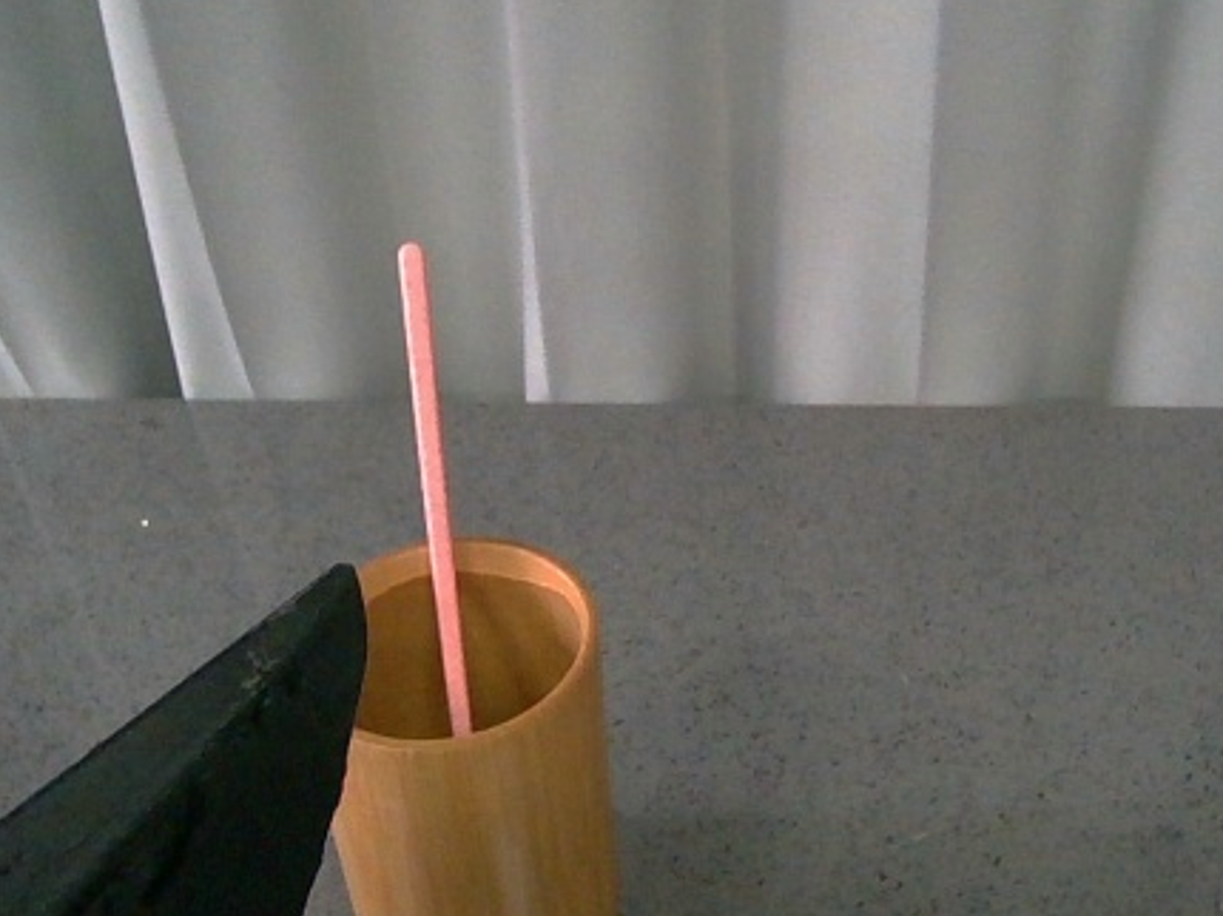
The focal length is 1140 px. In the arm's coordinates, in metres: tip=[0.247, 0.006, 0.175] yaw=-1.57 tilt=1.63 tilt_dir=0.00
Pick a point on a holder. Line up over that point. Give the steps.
Holder: pixel (476, 815)
Spot straight below the gripper: below the picture
Error right in the picture ≈ -0.074 m
Error up in the picture ≈ 0.124 m
Picture right, in the arm's axes = (cos(yaw), sin(yaw)) = (cos(-1.57), sin(-1.57)) = (0.001, -1.000)
Picture up, in the arm's axes = (-sin(yaw), cos(yaw)) = (1.000, 0.001)
Move = error right × picture right + error up × picture up = -0.074 × (0.001, -1.000) + 0.124 × (1.000, 0.001) = (0.124, 0.074) m
Target = tip + move = (0.247, 0.006) + (0.124, 0.074) = (0.371, 0.080) m
Distance to move = √(0.124² + 0.074²) = 0.144 m
Already lined up (within 0.02 m)? 0.144 ≥ 0.02, so no
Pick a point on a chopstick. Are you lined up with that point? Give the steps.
Chopstick: pixel (436, 485)
Spot straight below the gripper: below the picture
Error right in the picture ≈ -0.094 m
Error up in the picture ≈ 0.201 m
Picture right, in the arm's axes = (cos(yaw), sin(yaw)) = (cos(-1.57), sin(-1.57)) = (0.001, -1.000)
Picture up, in the arm's axes = (-sin(yaw), cos(yaw)) = (1.000, 0.001)
Move = error right × picture right + error up × picture up = -0.094 × (0.001, -1.000) + 0.201 × (1.000, 0.001) = (0.201, 0.094) m
Target = tip + move = (0.247, 0.006) + (0.201, 0.094) = (0.448, 0.100) m
Distance to move = √(0.201² + 0.094²) = 0.222 m
Lined up (within 0.02 m)? 0.222 ≥ 0.02, so no
